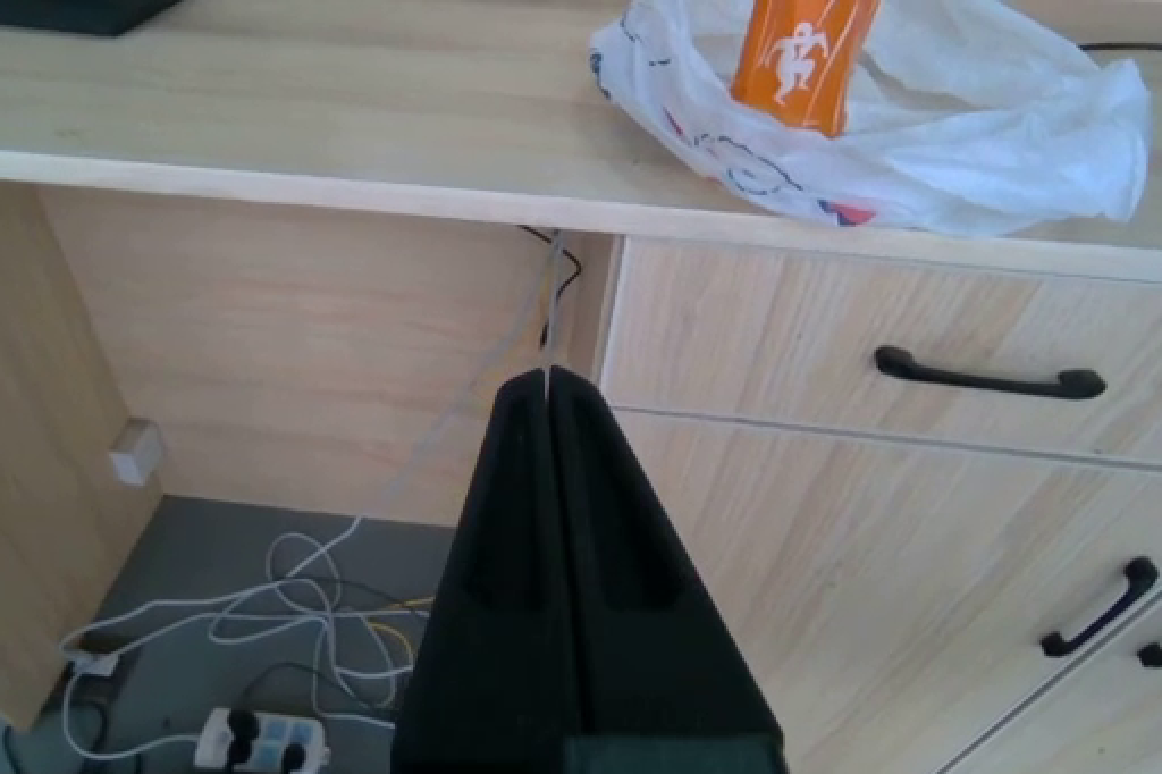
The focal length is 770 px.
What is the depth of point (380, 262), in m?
1.020
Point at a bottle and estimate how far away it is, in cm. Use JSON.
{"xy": [790, 76], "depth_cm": 40.6}
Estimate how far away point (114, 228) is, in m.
1.027
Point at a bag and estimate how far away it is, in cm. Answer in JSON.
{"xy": [990, 146], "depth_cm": 34.4}
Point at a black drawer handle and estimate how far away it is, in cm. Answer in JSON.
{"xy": [1076, 384], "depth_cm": 45.3}
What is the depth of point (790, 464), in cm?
53.7
